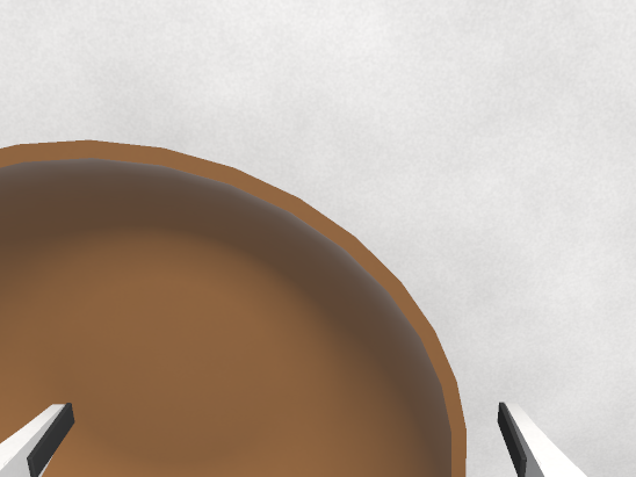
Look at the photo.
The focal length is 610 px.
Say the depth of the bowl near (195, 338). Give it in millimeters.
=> 152
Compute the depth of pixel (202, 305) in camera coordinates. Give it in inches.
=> 5.8
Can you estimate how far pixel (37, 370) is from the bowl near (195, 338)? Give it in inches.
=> 1.6
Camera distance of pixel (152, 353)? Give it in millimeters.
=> 153
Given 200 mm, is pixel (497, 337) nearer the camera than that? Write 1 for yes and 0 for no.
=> 1
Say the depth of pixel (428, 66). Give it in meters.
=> 0.130
